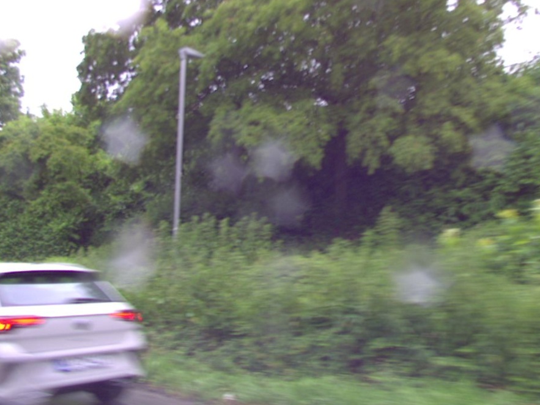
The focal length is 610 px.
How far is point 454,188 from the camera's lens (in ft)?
48.4

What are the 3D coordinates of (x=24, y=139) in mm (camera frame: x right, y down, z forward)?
(-10043, -2486, 25527)

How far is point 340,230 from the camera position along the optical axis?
58.6 ft

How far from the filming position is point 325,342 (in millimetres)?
6868

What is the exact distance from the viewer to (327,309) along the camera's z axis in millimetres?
7461

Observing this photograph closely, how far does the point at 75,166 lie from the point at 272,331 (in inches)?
735

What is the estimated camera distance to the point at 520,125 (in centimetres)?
1440

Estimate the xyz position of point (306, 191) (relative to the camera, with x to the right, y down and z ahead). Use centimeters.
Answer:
(127, -34, 2111)

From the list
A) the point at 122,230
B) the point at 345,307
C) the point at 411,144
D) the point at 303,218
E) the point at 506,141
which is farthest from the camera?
the point at 122,230

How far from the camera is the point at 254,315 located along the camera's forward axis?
8034 millimetres

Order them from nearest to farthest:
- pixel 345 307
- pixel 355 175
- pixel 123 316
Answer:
1. pixel 123 316
2. pixel 345 307
3. pixel 355 175

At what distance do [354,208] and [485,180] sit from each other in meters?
5.05

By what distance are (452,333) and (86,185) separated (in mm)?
22730

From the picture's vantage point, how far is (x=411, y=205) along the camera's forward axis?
1500cm

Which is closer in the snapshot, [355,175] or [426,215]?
[426,215]

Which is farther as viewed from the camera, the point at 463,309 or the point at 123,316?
the point at 463,309

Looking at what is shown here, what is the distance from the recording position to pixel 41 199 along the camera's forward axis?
24940mm

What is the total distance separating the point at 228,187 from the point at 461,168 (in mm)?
9604

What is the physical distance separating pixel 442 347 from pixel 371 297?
3.61 ft

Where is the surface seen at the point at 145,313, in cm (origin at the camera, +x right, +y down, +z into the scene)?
(-101, 88, 491)

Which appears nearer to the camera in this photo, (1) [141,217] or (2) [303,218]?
(2) [303,218]

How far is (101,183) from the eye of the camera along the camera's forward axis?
26.9 metres

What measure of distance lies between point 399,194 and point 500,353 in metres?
10.1
